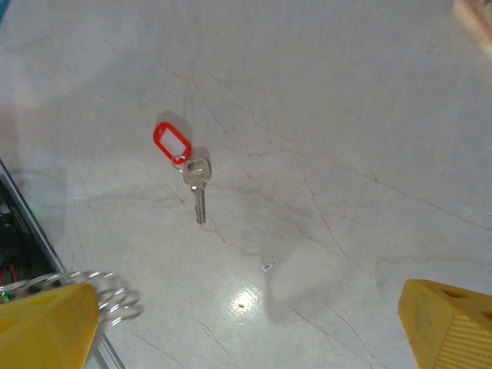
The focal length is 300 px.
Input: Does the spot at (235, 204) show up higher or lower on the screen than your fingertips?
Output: higher
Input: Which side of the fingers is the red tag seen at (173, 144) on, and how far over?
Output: left: 0.061 metres
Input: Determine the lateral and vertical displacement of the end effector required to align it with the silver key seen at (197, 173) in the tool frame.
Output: left: 0.039 metres; down: 0.027 metres
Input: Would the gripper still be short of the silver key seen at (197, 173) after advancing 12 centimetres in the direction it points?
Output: yes
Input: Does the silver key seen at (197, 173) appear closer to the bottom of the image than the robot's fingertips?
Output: no
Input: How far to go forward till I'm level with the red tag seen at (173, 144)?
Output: 0.179 metres
